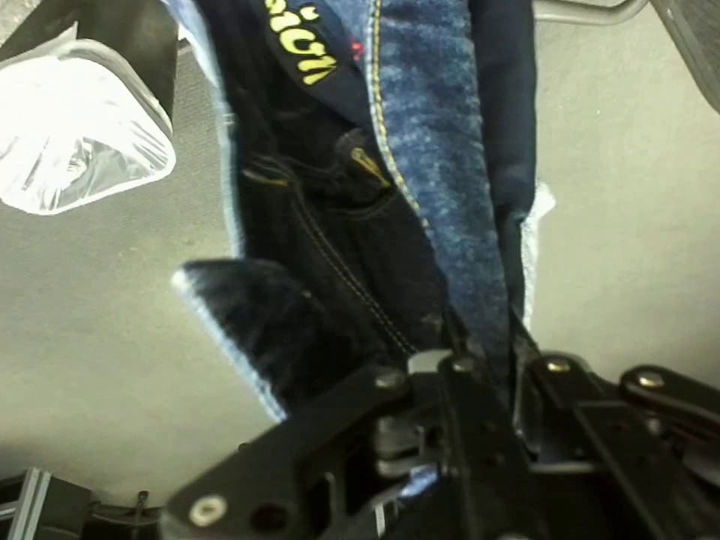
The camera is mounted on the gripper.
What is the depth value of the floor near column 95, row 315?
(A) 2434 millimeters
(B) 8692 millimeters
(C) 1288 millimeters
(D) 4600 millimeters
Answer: (A) 2434 millimeters
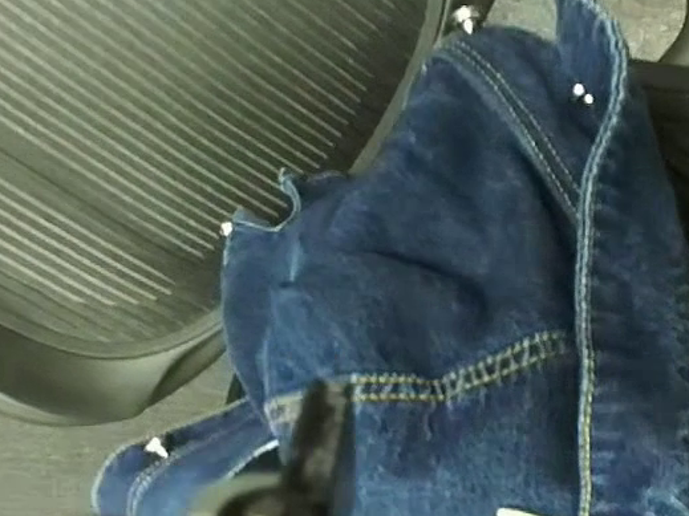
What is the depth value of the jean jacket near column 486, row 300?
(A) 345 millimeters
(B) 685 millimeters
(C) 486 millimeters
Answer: (A) 345 millimeters
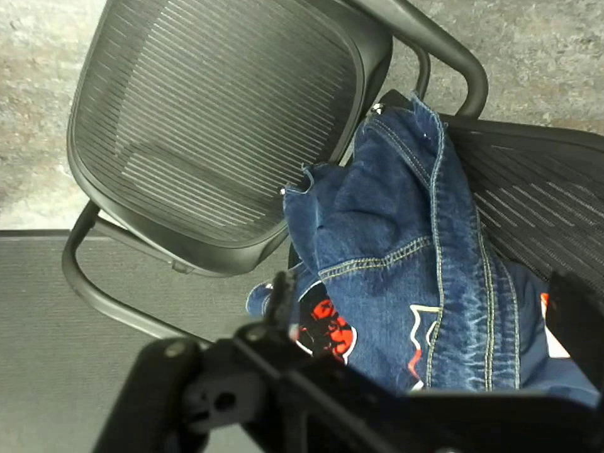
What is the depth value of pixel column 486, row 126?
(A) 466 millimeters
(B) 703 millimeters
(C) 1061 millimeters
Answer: (A) 466 millimeters
